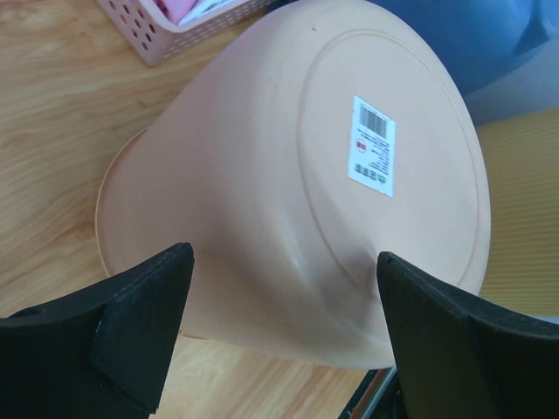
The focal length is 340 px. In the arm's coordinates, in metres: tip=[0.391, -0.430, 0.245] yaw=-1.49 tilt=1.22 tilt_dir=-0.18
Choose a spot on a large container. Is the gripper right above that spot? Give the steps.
Large container: at (319, 150)
Spot straight below the gripper: (283, 254)
Error right in the picture ~ 0.002 m
Error up in the picture ~ 0.042 m
Picture right, in the arm's axes = (cos(yaw), sin(yaw)) = (cos(-1.49), sin(-1.49)) = (0.081, -0.997)
Picture up, in the arm's axes = (-sin(yaw), cos(yaw)) = (0.997, 0.081)
Move = error right * picture right + error up * picture up = 0.002 * (0.081, -0.997) + 0.042 * (0.997, 0.081) = (0.042, 0.001) m
Target = tip + move = (0.391, -0.430) + (0.042, 0.001) = (0.433, -0.429) m
Length of the move = sqrt(0.042**2 + 0.001**2) = 0.042 m
Lined up (within 0.02 m)? 0.042 >= 0.02, so no
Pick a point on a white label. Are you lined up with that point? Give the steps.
White label: at (373, 130)
Spot straight below the gripper: (283, 254)
Error right in the picture ~ 0.037 m
Error up in the picture ~ 0.063 m
Picture right, in the arm's axes = (cos(yaw), sin(yaw)) = (cos(-1.49), sin(-1.49)) = (0.081, -0.997)
Picture up, in the arm's axes = (-sin(yaw), cos(yaw)) = (0.997, 0.081)
Move = error right * picture right + error up * picture up = 0.037 * (0.081, -0.997) + 0.063 * (0.997, 0.081) = (0.066, -0.032) m
Target = tip + move = (0.391, -0.430) + (0.066, -0.032) = (0.457, -0.462) m
Length of the move = sqrt(0.066**2 + (-0.032)**2) = 0.073 m
Lined up (within 0.02 m)? 0.073 >= 0.02, so no
